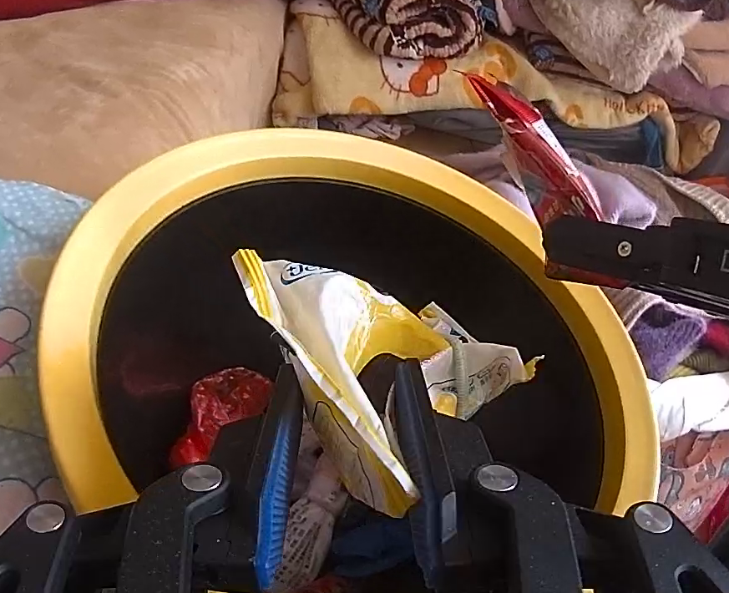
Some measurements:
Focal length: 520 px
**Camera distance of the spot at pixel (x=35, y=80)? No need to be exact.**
0.37 m.

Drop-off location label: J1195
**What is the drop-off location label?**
The drop-off location label is J1195.

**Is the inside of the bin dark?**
Yes, the inside of the bin is dark.

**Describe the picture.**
Black gripper jaws hold a yellow and white wrapper over a round bin with other litter in it, while another gripper holds a red packet near the rim, with fabrics all around.

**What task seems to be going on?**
Putting trash in a bin

